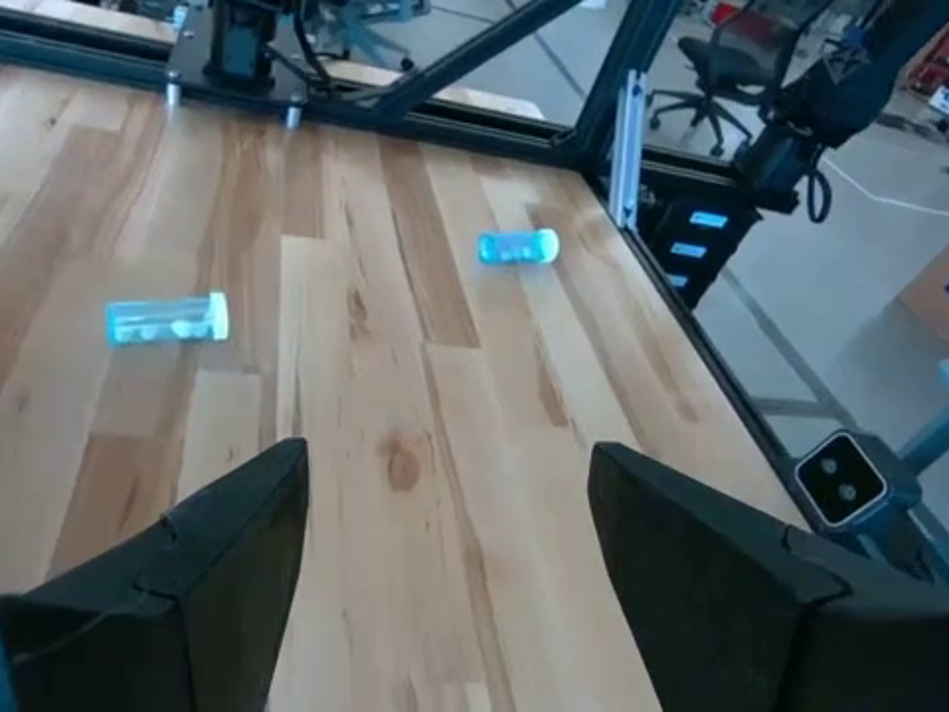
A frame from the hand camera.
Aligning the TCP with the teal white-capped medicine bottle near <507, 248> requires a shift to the right.
